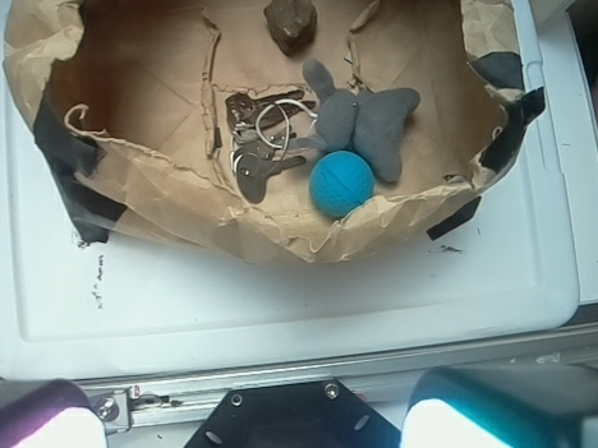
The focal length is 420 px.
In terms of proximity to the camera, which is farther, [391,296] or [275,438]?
[391,296]

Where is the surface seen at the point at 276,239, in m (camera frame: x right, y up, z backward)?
(-0.008, -0.006, -0.160)

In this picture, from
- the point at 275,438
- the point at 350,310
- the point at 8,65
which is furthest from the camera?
the point at 350,310

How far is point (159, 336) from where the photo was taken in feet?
0.885

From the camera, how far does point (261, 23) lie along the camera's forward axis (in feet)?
1.015

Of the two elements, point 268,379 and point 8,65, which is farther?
point 268,379

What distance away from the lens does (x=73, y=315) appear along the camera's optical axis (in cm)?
26.6

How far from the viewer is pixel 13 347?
257mm

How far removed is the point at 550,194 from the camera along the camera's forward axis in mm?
313

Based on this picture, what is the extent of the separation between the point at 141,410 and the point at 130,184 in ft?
0.564

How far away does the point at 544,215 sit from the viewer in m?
0.310

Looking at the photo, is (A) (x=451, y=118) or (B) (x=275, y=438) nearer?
(B) (x=275, y=438)

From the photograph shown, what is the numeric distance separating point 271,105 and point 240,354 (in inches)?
6.79

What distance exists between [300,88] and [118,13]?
0.144 metres

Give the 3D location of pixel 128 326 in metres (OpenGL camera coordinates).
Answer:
(-0.114, -0.068, -0.269)

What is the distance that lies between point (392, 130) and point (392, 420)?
0.187m

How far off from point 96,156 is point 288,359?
0.595 feet

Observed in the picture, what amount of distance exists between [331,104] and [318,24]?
0.078m

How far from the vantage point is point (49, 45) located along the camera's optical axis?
17.6 cm

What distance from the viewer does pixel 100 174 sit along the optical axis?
6.65 inches

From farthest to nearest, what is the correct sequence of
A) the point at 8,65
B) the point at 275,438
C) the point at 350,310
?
the point at 350,310
the point at 275,438
the point at 8,65

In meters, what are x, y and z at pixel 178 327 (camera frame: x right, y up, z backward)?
(-0.080, -0.069, -0.272)

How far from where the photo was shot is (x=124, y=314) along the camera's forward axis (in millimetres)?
270
